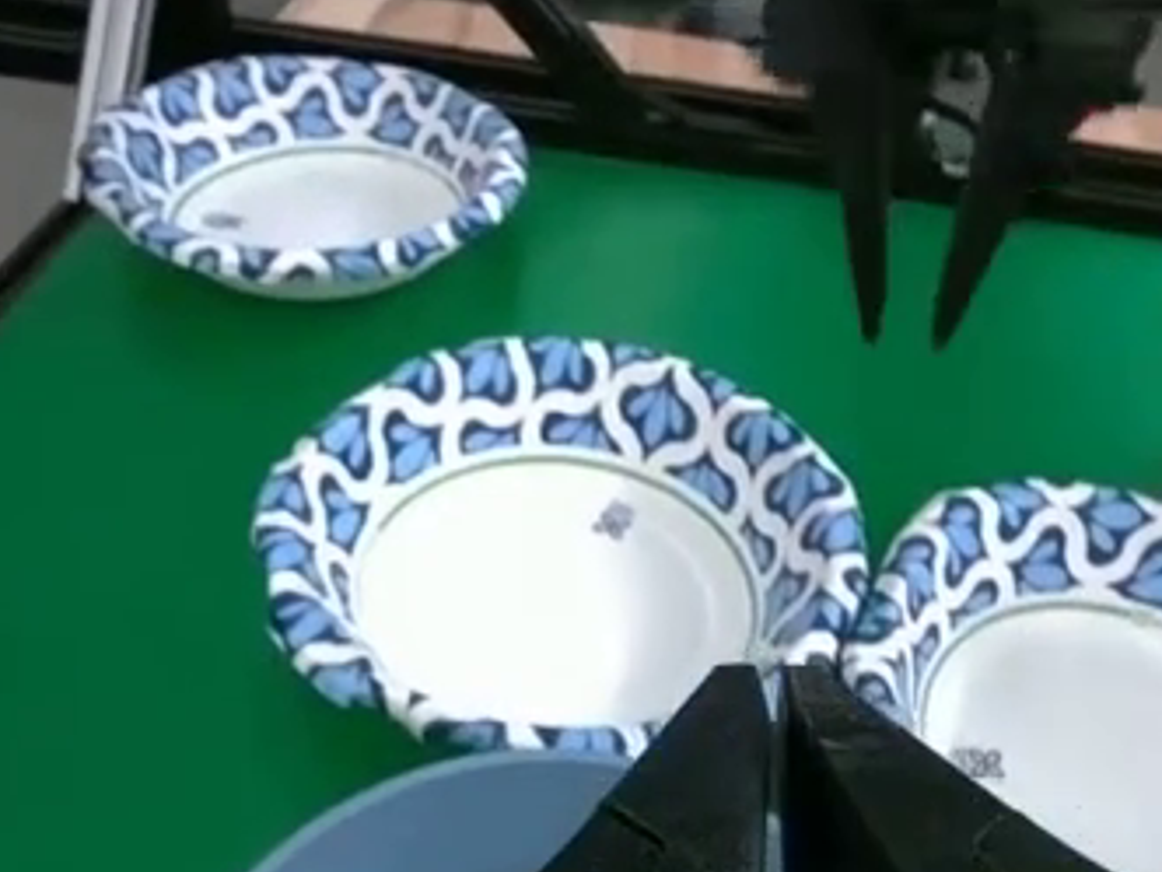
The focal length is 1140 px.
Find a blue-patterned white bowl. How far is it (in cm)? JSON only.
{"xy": [306, 173], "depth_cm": 54.1}
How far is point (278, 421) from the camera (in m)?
0.418
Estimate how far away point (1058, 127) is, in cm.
25.8
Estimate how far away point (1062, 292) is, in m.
0.552
